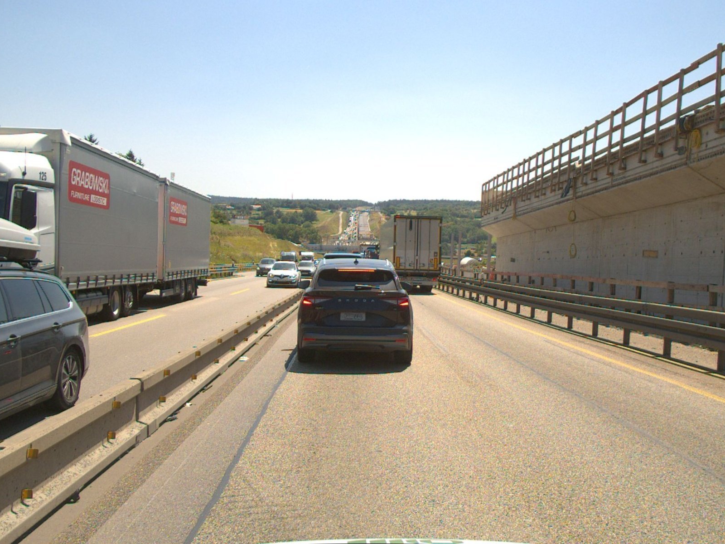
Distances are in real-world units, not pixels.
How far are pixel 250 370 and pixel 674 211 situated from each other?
16120mm

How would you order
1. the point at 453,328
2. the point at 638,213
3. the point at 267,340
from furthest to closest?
the point at 638,213, the point at 453,328, the point at 267,340

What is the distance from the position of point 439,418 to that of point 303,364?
13.7 ft

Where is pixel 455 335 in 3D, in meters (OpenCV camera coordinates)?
(2.11, 1.36, 16.54)

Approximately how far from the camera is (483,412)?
304 inches

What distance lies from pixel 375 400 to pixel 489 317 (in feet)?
48.3

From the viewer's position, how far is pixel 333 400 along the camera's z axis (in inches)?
327

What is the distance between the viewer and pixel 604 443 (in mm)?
6392

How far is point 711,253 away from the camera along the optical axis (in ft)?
64.2

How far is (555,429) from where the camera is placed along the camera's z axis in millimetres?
6951

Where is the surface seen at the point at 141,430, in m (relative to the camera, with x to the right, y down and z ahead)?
(-1.88, 1.28, 6.21)

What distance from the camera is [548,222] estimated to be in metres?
34.8

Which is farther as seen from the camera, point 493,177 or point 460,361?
point 493,177

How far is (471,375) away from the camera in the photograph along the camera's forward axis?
10490 millimetres

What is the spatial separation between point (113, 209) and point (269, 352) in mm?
7868

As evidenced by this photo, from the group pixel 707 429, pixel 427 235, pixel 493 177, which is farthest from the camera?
pixel 493 177

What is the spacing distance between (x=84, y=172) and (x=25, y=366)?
35.2ft

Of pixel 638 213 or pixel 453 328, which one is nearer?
pixel 453 328

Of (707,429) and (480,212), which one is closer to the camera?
(707,429)

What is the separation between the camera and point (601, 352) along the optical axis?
1349 cm

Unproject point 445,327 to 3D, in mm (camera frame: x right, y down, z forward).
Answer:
(2092, 1344, 18518)

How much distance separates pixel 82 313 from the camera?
817 cm

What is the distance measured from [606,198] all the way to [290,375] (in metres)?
18.4
